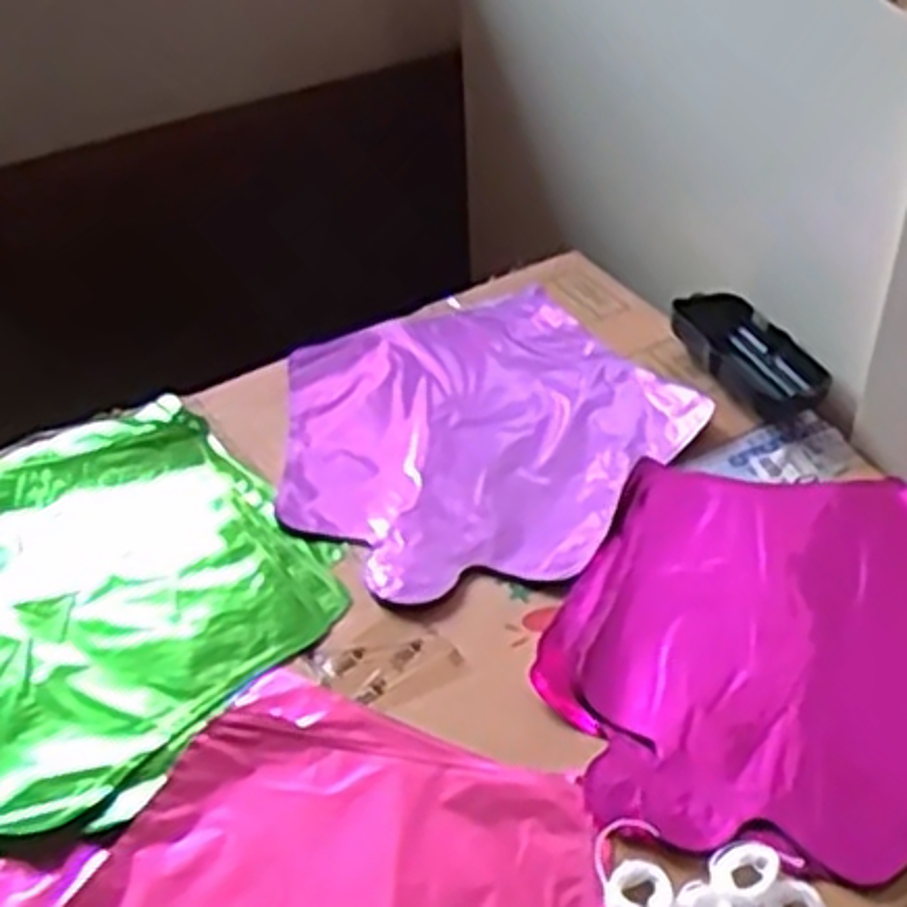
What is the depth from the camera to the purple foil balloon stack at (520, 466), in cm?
68.7
